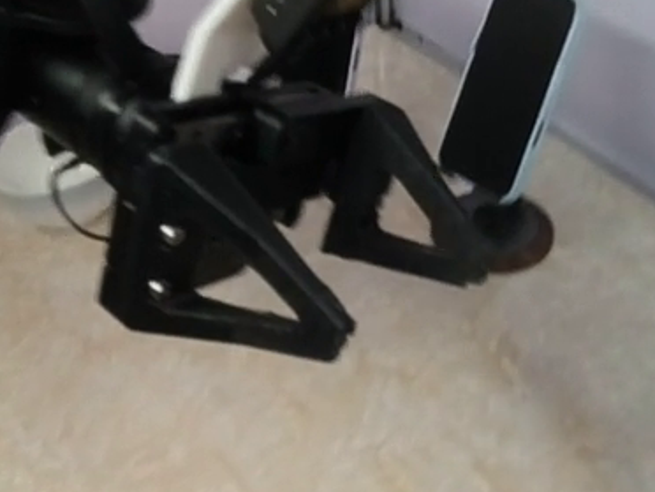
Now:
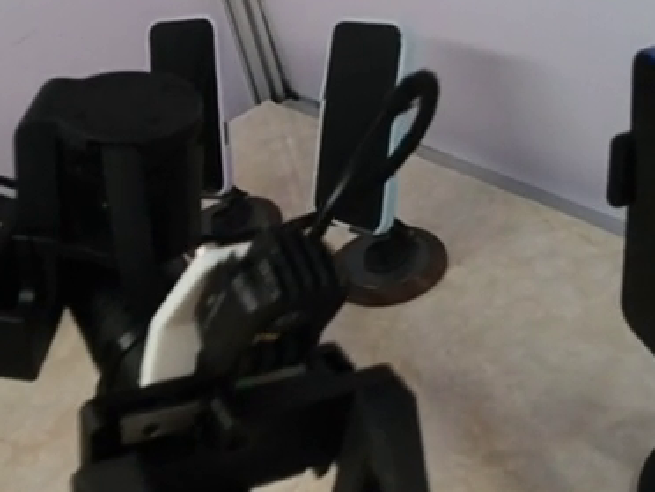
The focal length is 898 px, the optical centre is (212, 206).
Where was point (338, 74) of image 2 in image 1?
[496, 31]
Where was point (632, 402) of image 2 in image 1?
out of view
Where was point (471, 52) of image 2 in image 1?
[614, 32]
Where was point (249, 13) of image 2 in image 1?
out of view
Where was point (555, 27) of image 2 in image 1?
out of view
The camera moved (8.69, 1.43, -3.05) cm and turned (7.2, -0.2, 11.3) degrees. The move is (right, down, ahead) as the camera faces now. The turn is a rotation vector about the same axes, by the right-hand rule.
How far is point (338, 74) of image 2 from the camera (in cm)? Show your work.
In image 1: (496, 31)
Lens distortion: too large to triangulate
Estimated depth: about 64.6 cm
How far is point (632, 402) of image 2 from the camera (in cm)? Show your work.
In image 1: out of view, so can't triangulate
Estimated depth: about 51.5 cm
